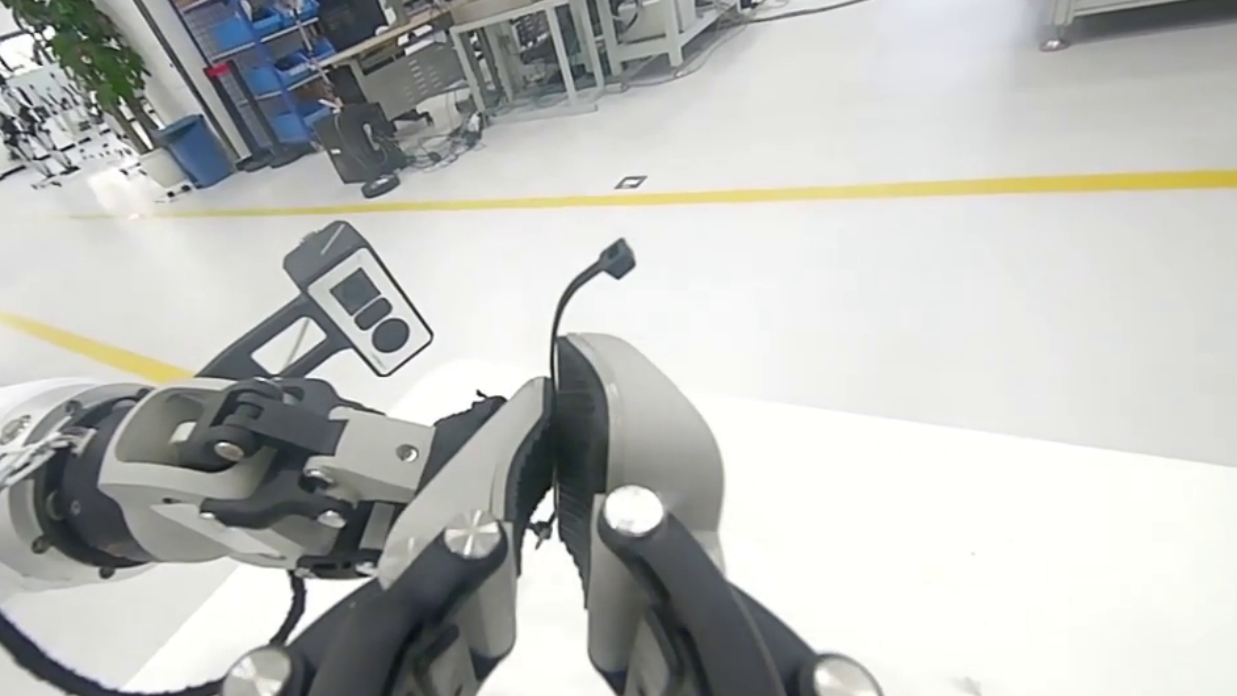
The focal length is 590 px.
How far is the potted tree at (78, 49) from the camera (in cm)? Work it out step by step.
Physical span ~ 53.3 cm
Edge pixels: (59, 67), (112, 20)
Span in the image = sqrt((112 - 59)**2 + (67 - 20)**2) = 71 px
Depth = focal length * physical span / span in the image = 590 * 53.3 / 71 = 442.9 cm
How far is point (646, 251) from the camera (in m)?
2.088
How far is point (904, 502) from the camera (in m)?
0.386
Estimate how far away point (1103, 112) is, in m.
1.893
